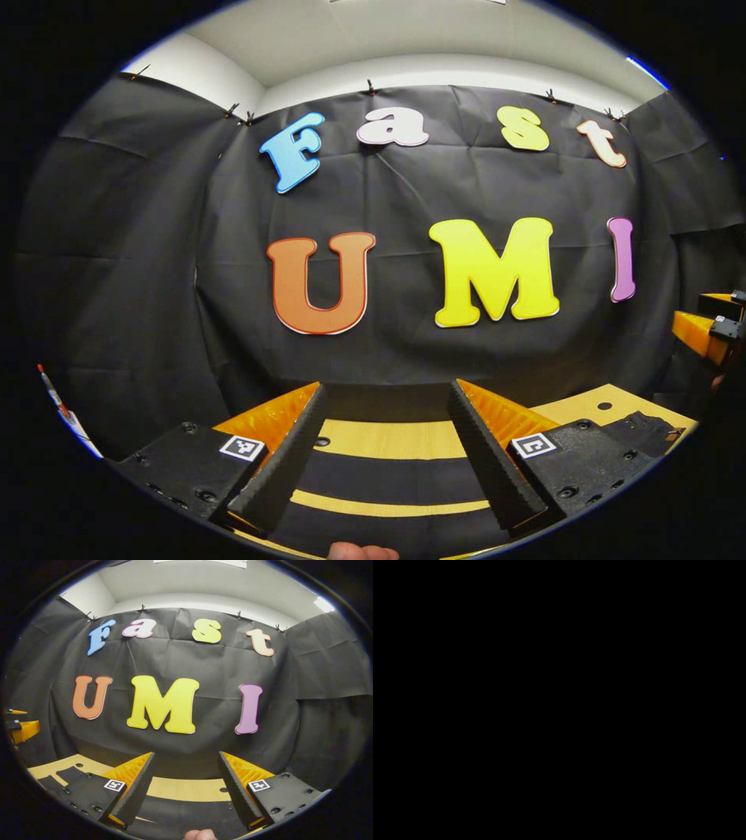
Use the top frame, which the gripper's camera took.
### Estimate depth: the wooden table located at (394, 440). Answer in millimeters.
556 millimetres

### Please estimate how far pixel (491, 280) lies from pixel (463, 209). Answer in millimeters.
204 millimetres

### what is distance between the wooden table located at (394, 440) and pixel (339, 284)
Answer in millimeters.
513 millimetres

### Would you say pixel (516, 162) is behind pixel (504, 424), depth-wise, from the camera's view?
yes

### how far away is pixel (463, 209) from the camera in this shot
Answer in millimeters.
550 millimetres

### Need depth of pixel (442, 456) from the camera. Answer in millimeters.
459 millimetres

